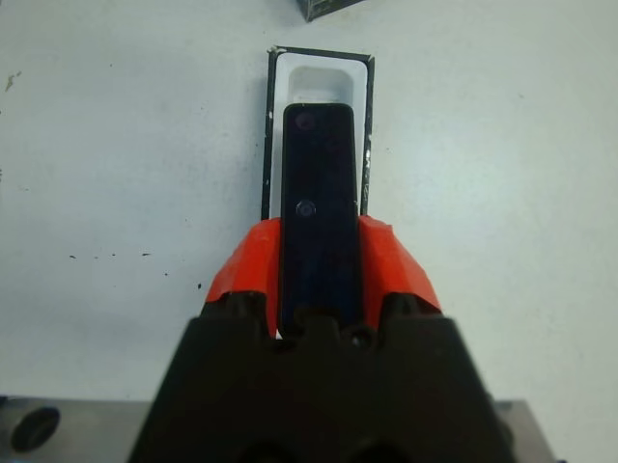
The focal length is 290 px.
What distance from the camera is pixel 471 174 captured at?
163 mm

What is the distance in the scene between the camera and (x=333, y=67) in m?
0.134

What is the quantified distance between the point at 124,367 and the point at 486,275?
8.00 inches

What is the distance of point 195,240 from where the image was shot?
151 millimetres

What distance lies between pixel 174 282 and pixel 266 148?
8.4 centimetres

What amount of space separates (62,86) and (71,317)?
120 mm

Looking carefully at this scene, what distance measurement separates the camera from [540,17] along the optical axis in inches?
6.48

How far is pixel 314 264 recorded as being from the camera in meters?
0.104

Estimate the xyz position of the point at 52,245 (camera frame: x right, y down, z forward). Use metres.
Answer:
(-0.136, -0.002, 0.146)

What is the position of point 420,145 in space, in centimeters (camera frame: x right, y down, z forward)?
(5.7, -5.9, 16.1)

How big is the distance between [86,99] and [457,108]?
7.84 inches

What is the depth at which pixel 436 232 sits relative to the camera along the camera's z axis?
163mm

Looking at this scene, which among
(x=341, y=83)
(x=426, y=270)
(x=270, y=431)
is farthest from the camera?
(x=426, y=270)

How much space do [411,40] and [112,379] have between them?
24.4 cm

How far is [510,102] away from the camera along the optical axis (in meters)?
0.164

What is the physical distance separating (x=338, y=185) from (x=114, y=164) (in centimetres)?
12.0

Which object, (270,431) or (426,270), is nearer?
(270,431)

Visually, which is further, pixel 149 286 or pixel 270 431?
pixel 149 286

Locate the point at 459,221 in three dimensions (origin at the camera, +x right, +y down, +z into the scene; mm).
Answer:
(80, -16, 163)

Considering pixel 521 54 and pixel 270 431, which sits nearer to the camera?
pixel 270 431

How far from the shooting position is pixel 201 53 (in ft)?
0.495

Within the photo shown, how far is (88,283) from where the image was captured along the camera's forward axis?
0.147m

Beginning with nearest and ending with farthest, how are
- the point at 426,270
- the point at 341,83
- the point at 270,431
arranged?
the point at 270,431
the point at 341,83
the point at 426,270
